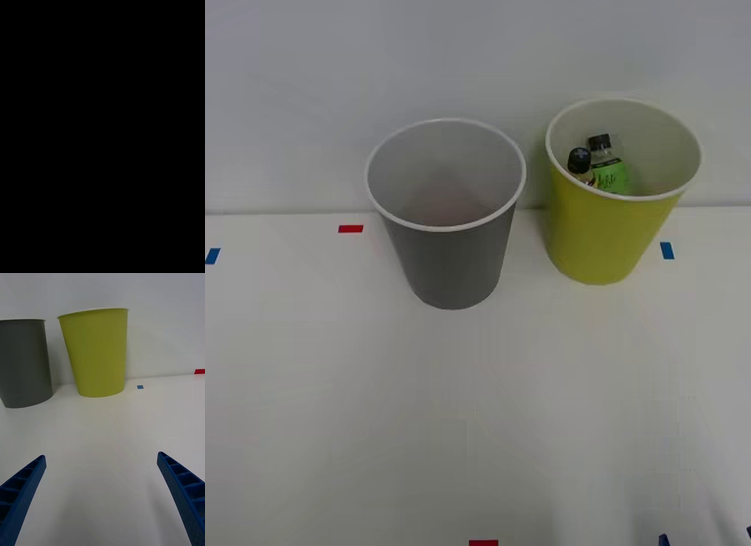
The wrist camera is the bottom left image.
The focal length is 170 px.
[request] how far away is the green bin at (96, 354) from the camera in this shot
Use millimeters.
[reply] The depth is 445 millimeters.
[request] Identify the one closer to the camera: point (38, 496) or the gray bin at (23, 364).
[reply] Point (38, 496), it seems.
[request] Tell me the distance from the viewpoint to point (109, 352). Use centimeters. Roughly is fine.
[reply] 45 centimeters.
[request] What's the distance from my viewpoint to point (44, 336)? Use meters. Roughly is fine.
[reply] 0.48 meters, roughly.
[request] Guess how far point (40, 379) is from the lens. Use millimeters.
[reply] It's roughly 493 millimeters from the lens.
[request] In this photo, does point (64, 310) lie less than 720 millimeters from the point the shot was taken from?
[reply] Yes
